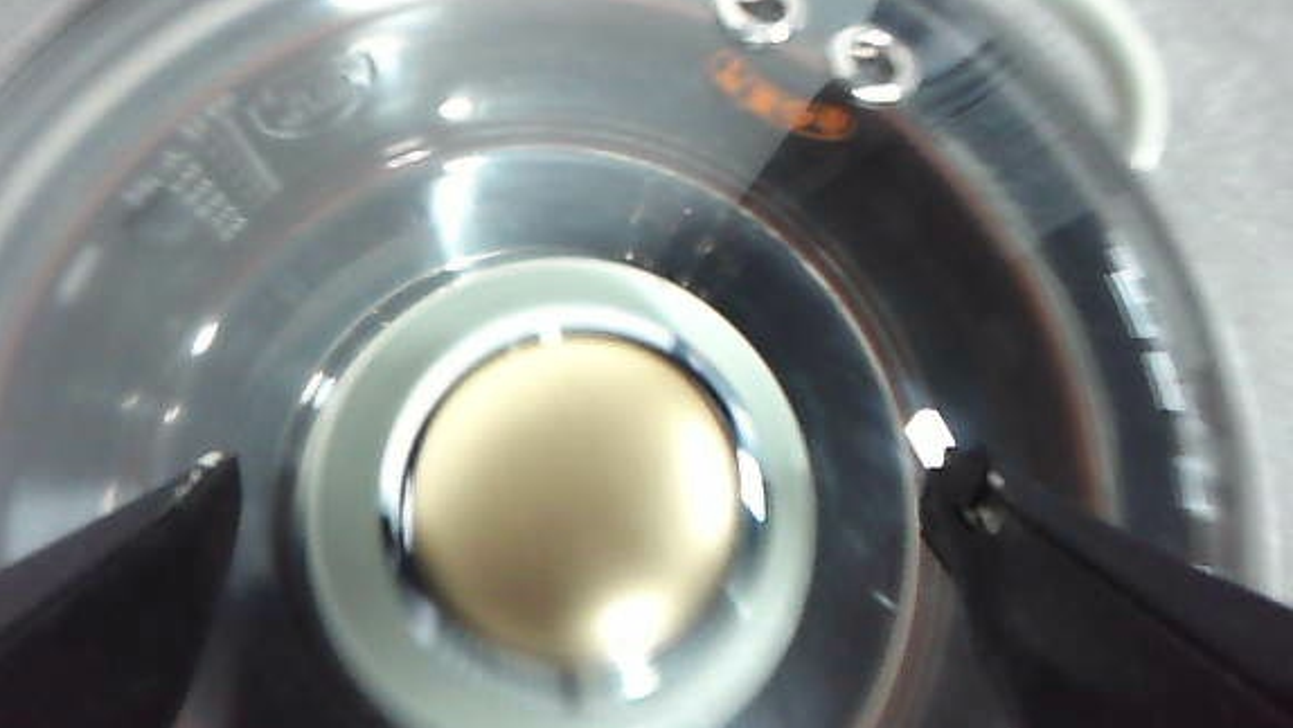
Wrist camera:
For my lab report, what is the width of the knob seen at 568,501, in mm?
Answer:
That'd be about 41 mm.
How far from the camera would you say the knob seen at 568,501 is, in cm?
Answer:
Around 12.4 cm.
